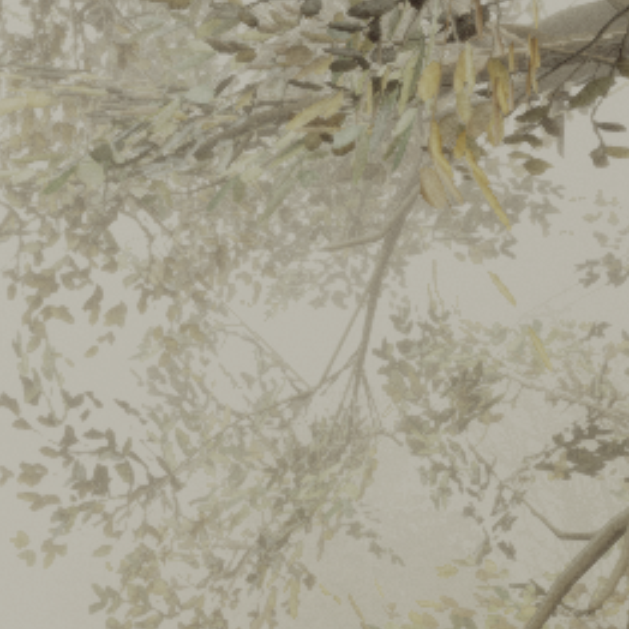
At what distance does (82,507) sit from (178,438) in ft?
4.01

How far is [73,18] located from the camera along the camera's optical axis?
492 centimetres

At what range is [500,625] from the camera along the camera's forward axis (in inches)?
222

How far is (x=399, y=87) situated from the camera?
107 inches

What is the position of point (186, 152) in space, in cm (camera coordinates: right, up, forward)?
(-78, 101, 465)

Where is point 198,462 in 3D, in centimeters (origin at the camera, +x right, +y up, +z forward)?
(-106, -131, 715)

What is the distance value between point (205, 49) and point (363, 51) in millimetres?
1028

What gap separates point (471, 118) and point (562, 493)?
22735 millimetres

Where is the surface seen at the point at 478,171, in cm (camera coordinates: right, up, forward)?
(35, 31, 160)

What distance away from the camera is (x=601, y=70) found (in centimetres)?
550

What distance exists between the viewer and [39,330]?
5881 millimetres

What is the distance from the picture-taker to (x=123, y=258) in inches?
306

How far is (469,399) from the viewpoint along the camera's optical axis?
23.1 ft

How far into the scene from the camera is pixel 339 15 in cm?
285
